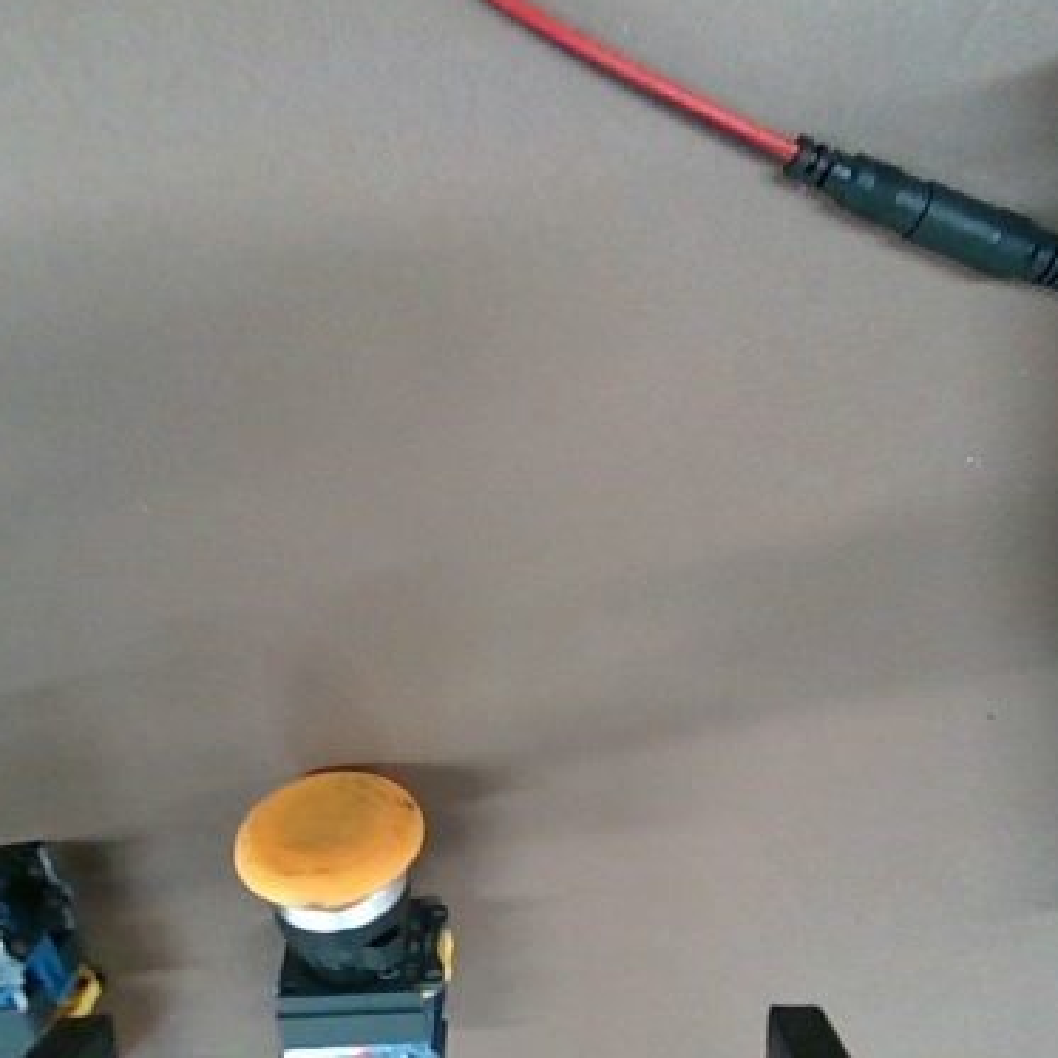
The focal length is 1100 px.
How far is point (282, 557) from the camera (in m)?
0.222
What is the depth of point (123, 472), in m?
0.213
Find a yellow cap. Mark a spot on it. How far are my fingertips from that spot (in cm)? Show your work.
Where the fingertips would meet: pixel (450, 1035), depth ≈ 16.4 cm
Yellow cap: pixel (330, 835), depth ≈ 22.5 cm
Forward = object depth - fingertip depth = 22.5 - 16.4 = 6.1 cm
Right of the fingertips ≈ -2.8 cm
Down from the fingertips ≈ -1.8 cm
Straight-line distance = sqrt(forward^2 + right^2 + down^2) = sqrt(6.1^2 + (-2.8)^2 + (-1.8)^2) = 6.9 cm
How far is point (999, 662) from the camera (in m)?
0.235
